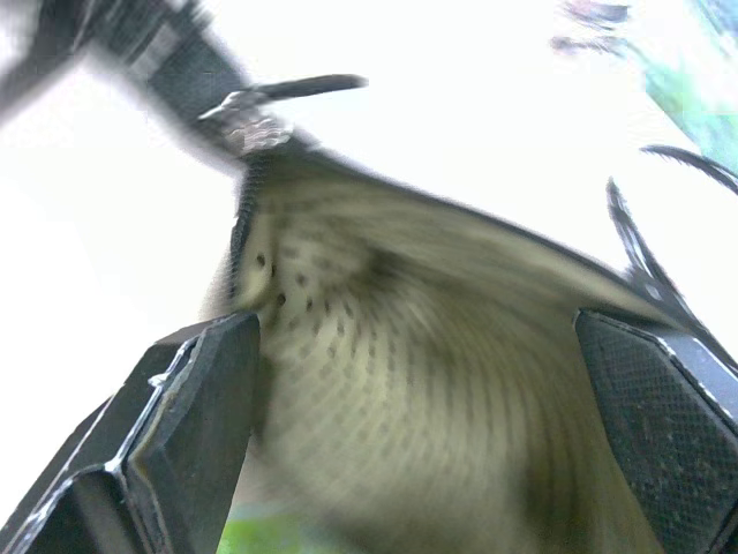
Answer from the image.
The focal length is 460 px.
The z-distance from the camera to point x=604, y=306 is 9.3 cm.
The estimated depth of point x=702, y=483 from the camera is 6.2 cm.
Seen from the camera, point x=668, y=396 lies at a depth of 6.8 cm.
